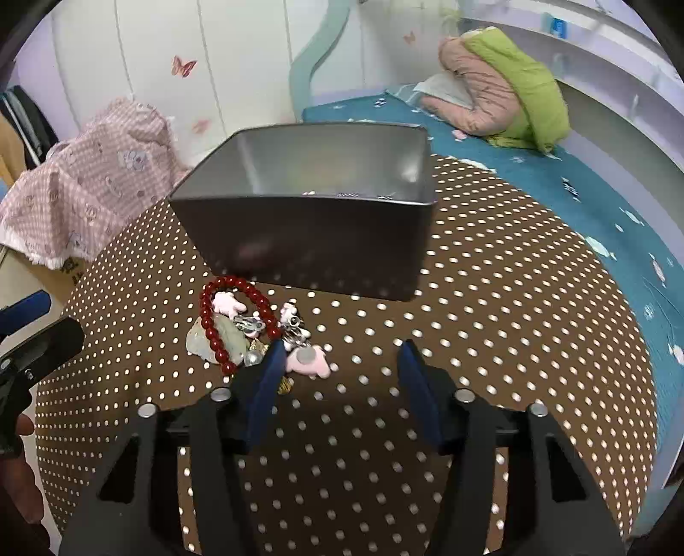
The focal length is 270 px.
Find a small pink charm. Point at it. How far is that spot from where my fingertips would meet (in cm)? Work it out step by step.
Where the fingertips would meet: at (343, 351), depth ≈ 12.9 cm
Small pink charm: at (307, 359), depth ≈ 12.7 cm
Ahead = object depth - fingertip depth = 12.7 - 12.9 = -0.2 cm
Right of the fingertips ≈ -1.8 cm
Down from the fingertips ≈ 0.4 cm
Straight-line distance = √(ahead² + right² + down²) = √((-0.2)² + (-1.8)² + 0.4²) = 1.9 cm
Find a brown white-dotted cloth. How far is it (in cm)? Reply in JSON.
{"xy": [514, 307], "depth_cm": 13.8}
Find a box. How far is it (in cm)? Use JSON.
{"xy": [328, 207], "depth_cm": 10.7}
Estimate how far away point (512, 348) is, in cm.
12.4
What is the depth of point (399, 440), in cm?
10.4
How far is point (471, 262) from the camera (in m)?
0.16
